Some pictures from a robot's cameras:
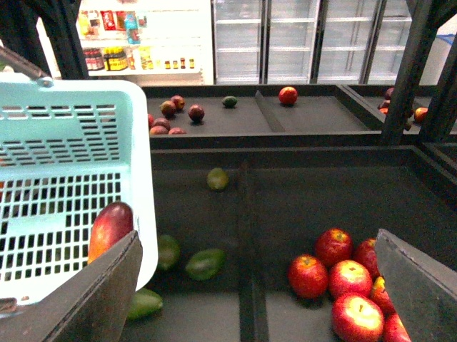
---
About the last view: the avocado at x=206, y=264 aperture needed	58 mm
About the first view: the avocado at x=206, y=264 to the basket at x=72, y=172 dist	308 mm
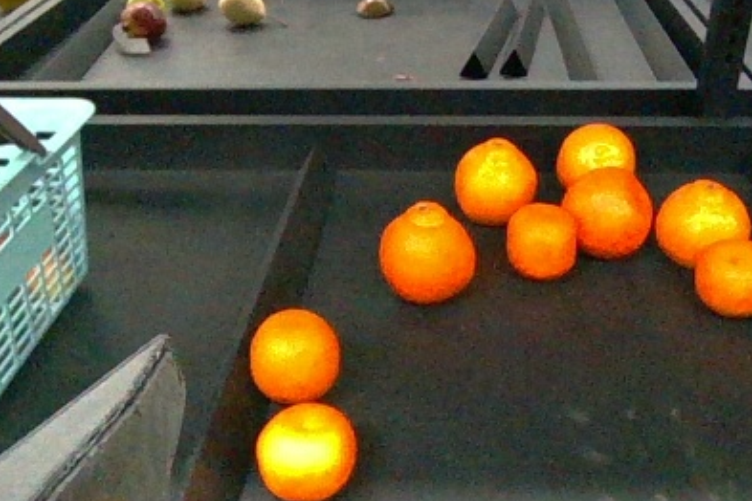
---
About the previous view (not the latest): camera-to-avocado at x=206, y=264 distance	572 mm
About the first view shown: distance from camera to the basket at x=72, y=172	512 mm
